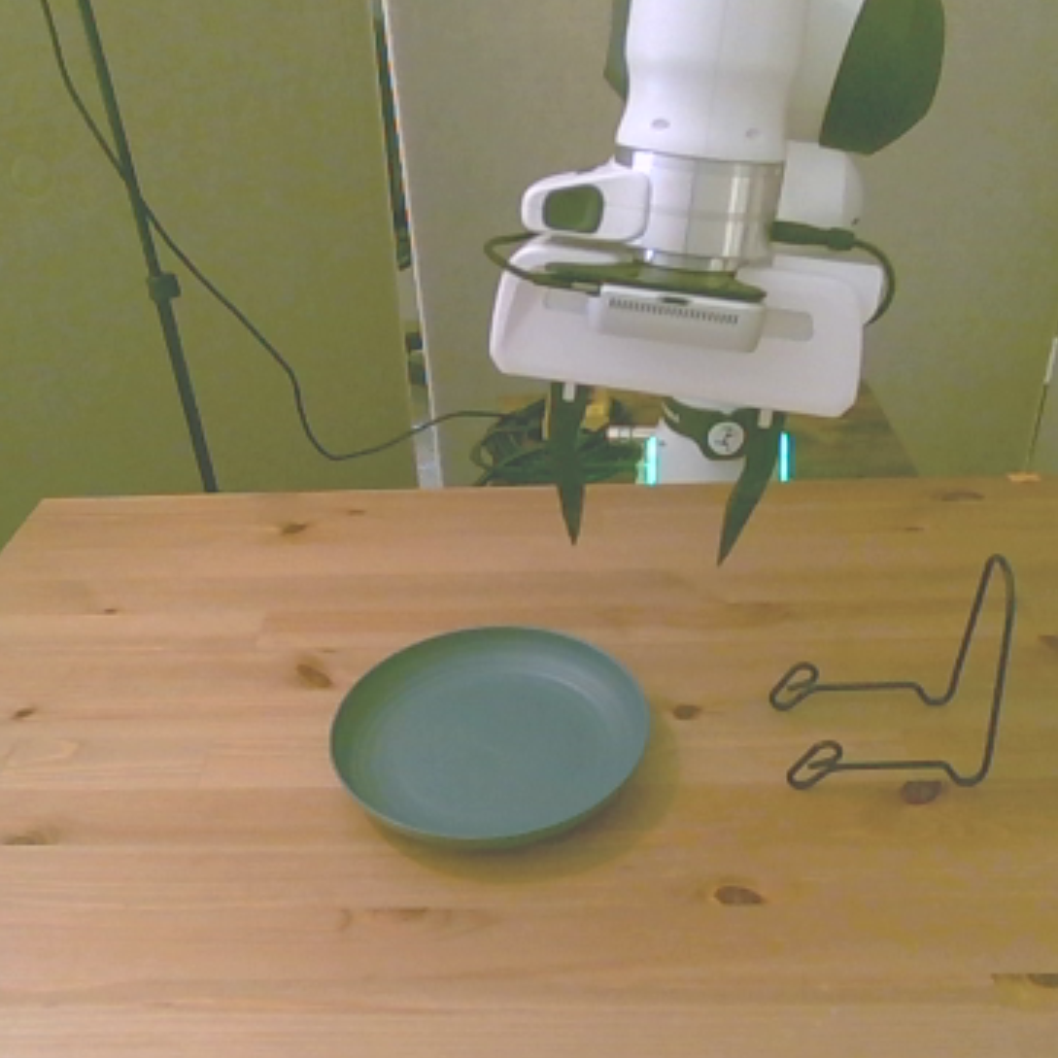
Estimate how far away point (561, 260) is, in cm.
59.3
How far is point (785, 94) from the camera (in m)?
0.548
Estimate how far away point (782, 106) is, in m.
0.550
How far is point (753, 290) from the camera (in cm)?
58.9
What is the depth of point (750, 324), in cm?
59.9
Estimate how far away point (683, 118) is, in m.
0.540
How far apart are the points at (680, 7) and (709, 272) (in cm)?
12.3
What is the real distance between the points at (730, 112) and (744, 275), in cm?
8.2
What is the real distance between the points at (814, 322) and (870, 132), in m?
0.118
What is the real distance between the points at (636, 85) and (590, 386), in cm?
15.4
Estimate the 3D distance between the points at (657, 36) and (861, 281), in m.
0.160
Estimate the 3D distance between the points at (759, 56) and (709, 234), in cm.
8.1
